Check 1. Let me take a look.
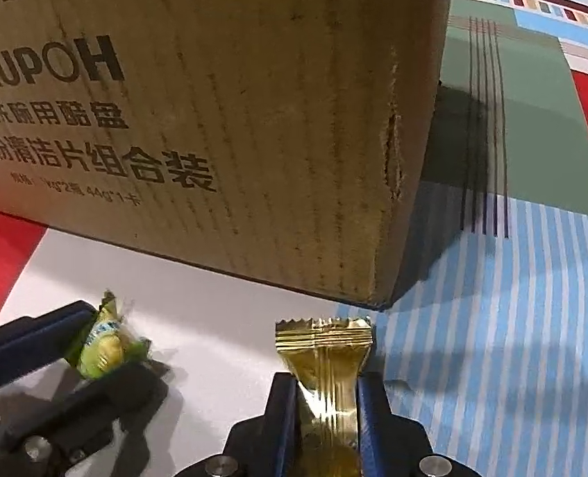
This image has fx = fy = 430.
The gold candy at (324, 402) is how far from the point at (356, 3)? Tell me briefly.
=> 10.0 cm or so.
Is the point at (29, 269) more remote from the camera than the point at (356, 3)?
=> Yes
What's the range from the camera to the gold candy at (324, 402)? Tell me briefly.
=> 11.5 cm from the camera.
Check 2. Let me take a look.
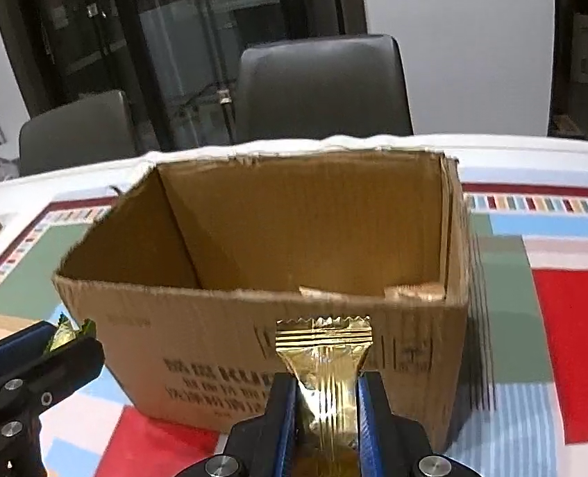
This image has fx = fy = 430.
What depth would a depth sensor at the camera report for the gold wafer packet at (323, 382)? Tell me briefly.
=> Approximately 11.4 cm.
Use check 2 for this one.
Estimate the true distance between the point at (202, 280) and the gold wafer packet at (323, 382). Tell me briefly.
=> They're about 30.3 cm apart.
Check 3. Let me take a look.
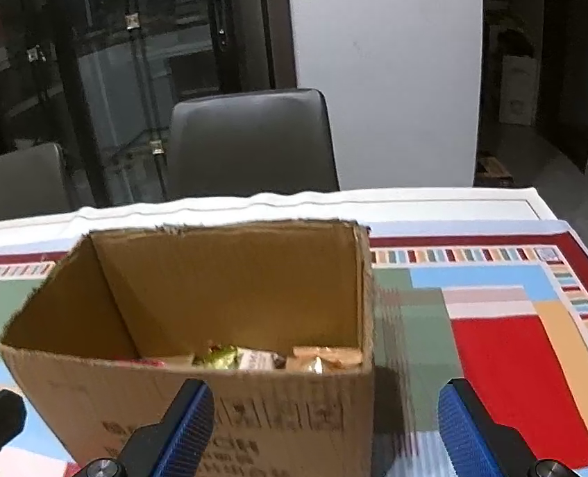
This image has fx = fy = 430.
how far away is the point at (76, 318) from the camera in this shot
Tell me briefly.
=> It's 31.1 cm away.
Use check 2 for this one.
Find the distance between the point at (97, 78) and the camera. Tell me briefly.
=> 172.6 cm from the camera.
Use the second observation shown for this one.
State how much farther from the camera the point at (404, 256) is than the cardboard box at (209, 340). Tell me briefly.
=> My estimate is 11.3 cm.
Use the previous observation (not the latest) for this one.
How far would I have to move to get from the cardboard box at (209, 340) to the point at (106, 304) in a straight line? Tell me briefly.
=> The distance is about 6.4 cm.
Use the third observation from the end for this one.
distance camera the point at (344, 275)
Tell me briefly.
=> The point at (344, 275) sits about 12.5 cm away.
